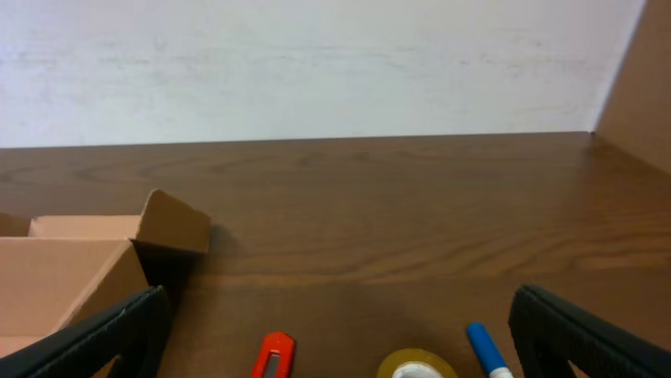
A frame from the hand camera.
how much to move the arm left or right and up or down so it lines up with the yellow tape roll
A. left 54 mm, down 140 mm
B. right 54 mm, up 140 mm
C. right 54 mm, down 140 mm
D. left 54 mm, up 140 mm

C.

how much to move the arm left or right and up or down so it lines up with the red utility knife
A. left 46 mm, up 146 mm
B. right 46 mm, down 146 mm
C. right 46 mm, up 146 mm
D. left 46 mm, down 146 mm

D.

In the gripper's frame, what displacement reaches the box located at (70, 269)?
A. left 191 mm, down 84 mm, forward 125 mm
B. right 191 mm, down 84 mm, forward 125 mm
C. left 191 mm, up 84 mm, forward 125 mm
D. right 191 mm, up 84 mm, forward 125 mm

A.

